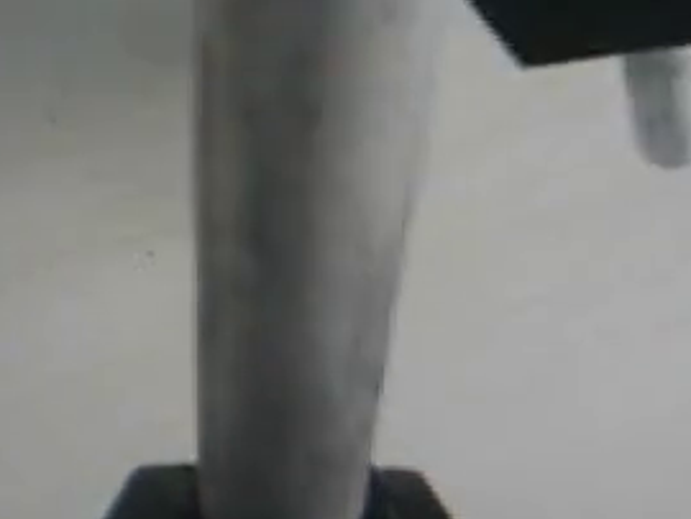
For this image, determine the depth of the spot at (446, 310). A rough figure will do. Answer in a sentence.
The z-distance from the camera to the spot at (446, 310) is 0.28 m.
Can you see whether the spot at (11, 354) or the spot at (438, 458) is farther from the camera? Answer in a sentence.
Between the spot at (11, 354) and the spot at (438, 458), the more distant from the lens is the spot at (438, 458).
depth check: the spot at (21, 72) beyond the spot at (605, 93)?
no
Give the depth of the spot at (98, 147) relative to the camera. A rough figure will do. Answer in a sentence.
Relative to the camera, the spot at (98, 147) sits at a depth of 0.24 m.
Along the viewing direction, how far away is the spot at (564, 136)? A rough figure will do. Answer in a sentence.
The spot at (564, 136) has a depth from the camera of 0.28 m.
